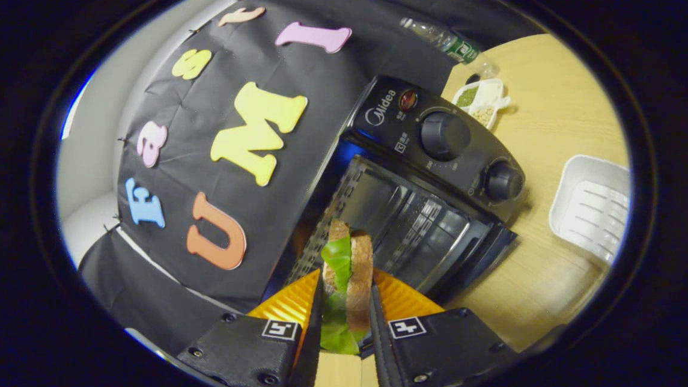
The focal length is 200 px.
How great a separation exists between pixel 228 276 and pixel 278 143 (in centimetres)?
62.5

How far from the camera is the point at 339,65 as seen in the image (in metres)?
0.457

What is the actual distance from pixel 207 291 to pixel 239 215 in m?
0.549

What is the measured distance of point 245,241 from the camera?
594 mm

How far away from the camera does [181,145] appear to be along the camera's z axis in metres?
0.505

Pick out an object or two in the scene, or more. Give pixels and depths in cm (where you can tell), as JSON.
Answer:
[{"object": "sandwich", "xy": [347, 279], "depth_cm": 10.4}, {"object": "open oven", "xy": [431, 170]}]

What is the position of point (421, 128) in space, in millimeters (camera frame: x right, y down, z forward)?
(52, -49, 114)

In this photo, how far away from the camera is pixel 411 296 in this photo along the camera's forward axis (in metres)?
0.089

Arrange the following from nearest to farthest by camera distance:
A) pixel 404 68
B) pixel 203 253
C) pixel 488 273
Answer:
pixel 488 273 → pixel 404 68 → pixel 203 253

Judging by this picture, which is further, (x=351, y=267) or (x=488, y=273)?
(x=488, y=273)

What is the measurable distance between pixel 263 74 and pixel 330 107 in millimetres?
267

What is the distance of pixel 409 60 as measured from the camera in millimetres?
449

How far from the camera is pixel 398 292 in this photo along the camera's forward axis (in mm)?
95

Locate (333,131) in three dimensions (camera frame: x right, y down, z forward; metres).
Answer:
(-0.028, -0.197, 0.519)

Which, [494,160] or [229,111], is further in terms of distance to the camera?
[229,111]

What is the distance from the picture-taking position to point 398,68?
459mm

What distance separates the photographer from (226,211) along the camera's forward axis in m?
0.562

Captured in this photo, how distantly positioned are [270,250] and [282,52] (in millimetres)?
763
